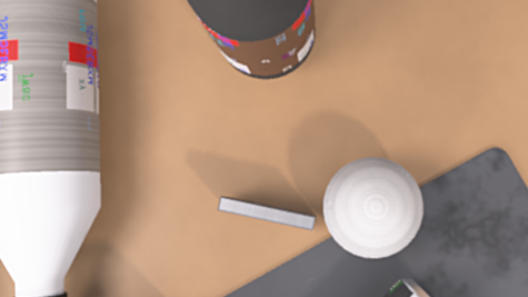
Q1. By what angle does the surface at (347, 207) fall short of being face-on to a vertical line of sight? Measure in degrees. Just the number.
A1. 33

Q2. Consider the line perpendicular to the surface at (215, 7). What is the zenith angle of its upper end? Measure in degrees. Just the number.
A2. 62

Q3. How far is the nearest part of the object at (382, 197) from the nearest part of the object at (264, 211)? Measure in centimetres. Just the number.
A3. 0.5

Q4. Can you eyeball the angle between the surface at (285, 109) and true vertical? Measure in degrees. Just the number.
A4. 90

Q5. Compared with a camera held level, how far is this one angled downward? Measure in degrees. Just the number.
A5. 83

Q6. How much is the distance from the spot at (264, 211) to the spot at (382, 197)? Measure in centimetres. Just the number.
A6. 7.0

